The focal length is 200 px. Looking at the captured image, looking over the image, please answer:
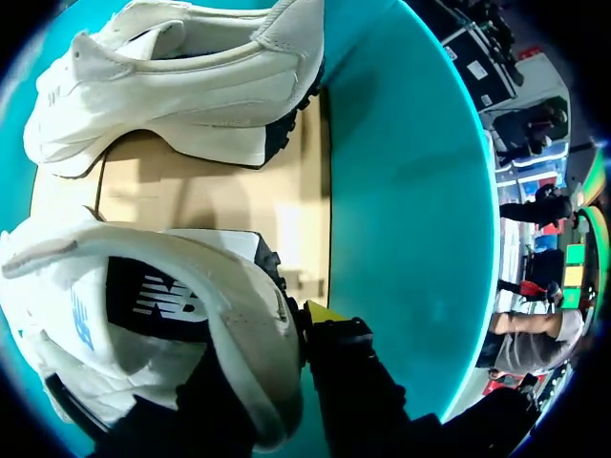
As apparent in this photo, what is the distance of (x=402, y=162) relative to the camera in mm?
95

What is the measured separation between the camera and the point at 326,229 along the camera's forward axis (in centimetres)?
17.2

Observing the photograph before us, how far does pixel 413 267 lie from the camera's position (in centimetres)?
8.6

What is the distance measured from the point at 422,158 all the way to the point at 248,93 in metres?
0.092

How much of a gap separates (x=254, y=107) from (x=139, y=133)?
120mm

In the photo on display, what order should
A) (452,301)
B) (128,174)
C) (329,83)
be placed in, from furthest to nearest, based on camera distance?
(329,83), (128,174), (452,301)

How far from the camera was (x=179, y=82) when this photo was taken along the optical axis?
6.0 centimetres

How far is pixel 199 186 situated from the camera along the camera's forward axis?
140 millimetres

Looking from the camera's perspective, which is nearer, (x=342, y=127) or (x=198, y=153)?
(x=198, y=153)

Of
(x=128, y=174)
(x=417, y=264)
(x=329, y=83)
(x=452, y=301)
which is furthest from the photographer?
(x=329, y=83)

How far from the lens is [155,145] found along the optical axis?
0.128 metres

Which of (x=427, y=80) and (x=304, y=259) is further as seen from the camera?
(x=304, y=259)

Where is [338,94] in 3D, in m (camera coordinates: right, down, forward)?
(0.038, -0.126, 0.159)

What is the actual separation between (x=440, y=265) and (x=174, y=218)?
6.67 inches

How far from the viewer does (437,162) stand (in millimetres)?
73

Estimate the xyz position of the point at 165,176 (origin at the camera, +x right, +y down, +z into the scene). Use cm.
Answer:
(-10.5, -4.1, 13.1)

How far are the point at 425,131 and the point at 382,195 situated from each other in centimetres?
4.7

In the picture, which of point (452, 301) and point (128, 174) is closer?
point (452, 301)

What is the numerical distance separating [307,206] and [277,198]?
0.026 m

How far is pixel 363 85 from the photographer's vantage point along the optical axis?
12.2cm

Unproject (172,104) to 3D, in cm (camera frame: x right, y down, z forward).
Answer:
(-6.4, -6.3, 7.3)

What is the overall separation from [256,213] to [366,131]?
0.102 metres

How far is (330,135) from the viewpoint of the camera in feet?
0.576
